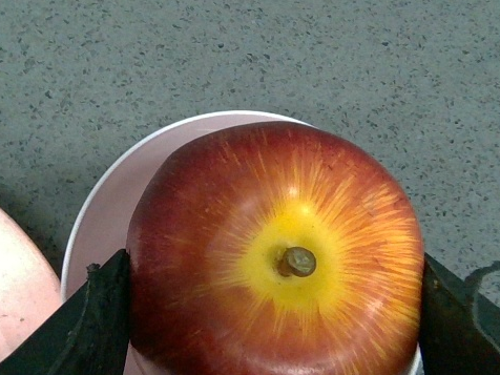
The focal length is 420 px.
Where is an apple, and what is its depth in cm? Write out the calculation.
Pixel: (275, 245)
Opposite edges: (131, 279), (421, 279)
Size in the image = 421 - 131 = 290 px
Real size ≈ 6.1 cm
Depth = focal length * real size / size in the image = 420 * 6.1 / 290 = 8.8 cm
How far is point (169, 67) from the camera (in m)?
0.211
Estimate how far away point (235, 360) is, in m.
0.079
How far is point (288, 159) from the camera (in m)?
0.090
